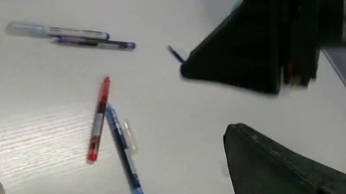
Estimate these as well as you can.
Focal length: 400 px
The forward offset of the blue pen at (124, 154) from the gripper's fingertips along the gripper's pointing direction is 15 centimeters.
